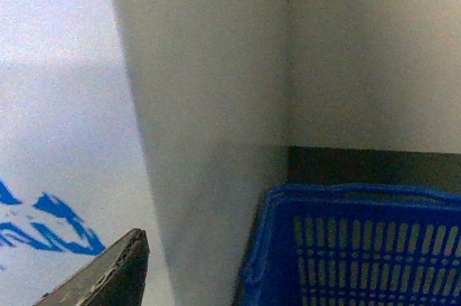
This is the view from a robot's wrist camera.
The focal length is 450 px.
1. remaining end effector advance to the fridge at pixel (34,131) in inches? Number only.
4.8
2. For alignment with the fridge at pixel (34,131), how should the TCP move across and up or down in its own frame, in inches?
left: 5.4 and down: 1.4
